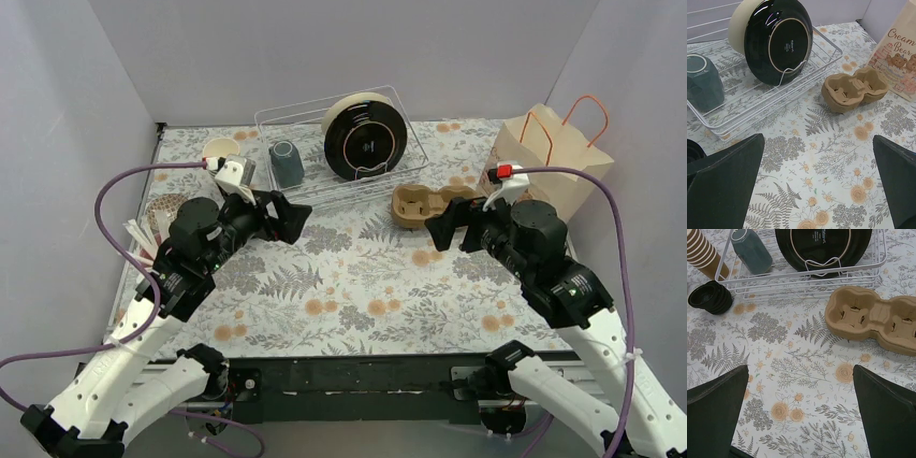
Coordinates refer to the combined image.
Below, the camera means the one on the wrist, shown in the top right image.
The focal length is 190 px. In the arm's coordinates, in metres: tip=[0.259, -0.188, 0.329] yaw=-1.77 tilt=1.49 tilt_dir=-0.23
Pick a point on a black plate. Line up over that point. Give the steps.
Black plate: at (778, 41)
Going straight down, the gripper lands at: (775, 204)
Gap right in the image ≈ -0.055 m
Gap up in the image ≈ 0.324 m
Image right, in the arm's axes = (cos(yaw), sin(yaw)) = (cos(-1.77), sin(-1.77)) = (-0.198, -0.980)
Image up, in the arm's axes = (-sin(yaw), cos(yaw)) = (0.980, -0.198)
Move = gap right · image right + gap up · image up = -0.055 · (-0.198, -0.980) + 0.324 · (0.980, -0.198) = (0.328, -0.010) m
New position = tip + move = (0.259, -0.188) + (0.328, -0.010) = (0.587, -0.198) m
Distance to move = √(0.328² + (-0.010)²) = 0.328 m
Lined up to begin with (within 0.02 m)? 0.328 ≥ 0.02, so no
